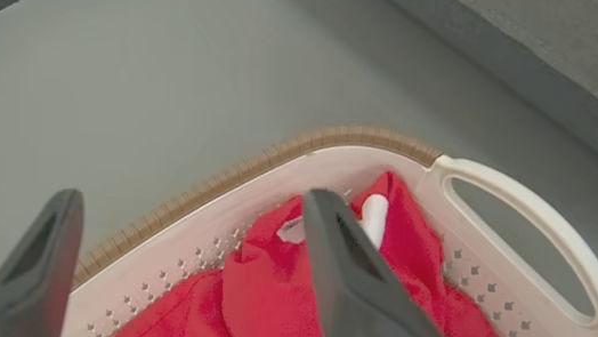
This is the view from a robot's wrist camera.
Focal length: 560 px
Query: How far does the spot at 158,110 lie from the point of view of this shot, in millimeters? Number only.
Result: 505
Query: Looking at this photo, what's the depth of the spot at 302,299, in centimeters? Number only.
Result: 29.3
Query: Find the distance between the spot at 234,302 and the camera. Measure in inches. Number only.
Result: 11.6
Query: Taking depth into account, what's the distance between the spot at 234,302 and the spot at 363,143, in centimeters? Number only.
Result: 11.6
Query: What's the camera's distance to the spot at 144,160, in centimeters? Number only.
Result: 47.6
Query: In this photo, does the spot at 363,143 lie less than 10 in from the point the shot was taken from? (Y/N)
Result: N
